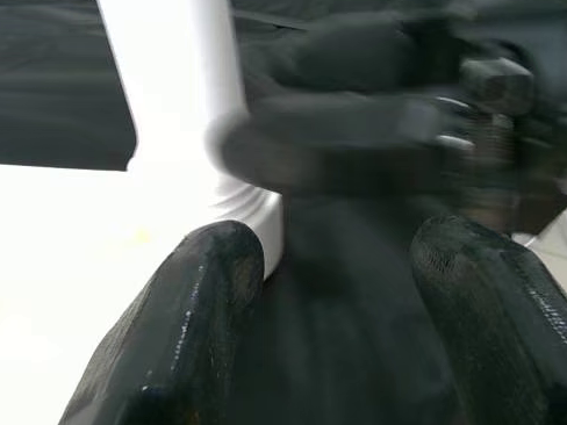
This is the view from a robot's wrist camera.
[request] Of point (x=350, y=265) and point (x=501, y=376), is the latter farther from the camera?
A. No
B. Yes
[reply] A. No
[request] Based on this photo, what's the distance between point (x=256, y=210) and point (x=494, y=290)?
A. 70 millimeters
B. 110 millimeters
C. 173 millimeters
D. 273 millimeters
[reply] B. 110 millimeters
[request] Camera distance of point (x=494, y=290)?
A. 67 millimeters
B. 142 millimeters
[reply] A. 67 millimeters
[request] How far away does point (x=188, y=321) sit from the point where this was shot?
A. 135 millimeters
B. 64 millimeters
C. 14 millimeters
D. 30 millimeters
[reply] B. 64 millimeters
